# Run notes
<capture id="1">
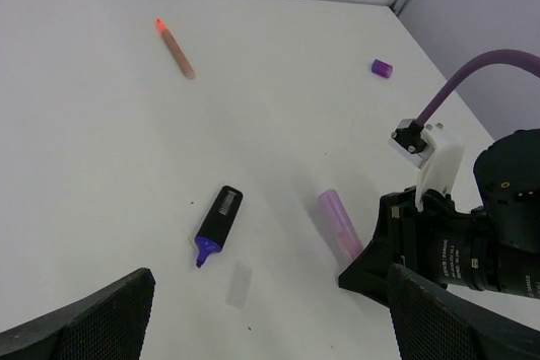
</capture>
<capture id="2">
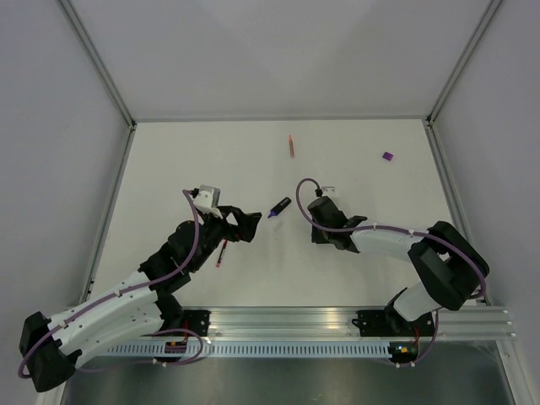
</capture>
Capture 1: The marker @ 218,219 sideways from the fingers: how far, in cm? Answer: Left by 5.0 centimetres
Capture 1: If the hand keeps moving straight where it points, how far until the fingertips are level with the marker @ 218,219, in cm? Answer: 16.9 centimetres
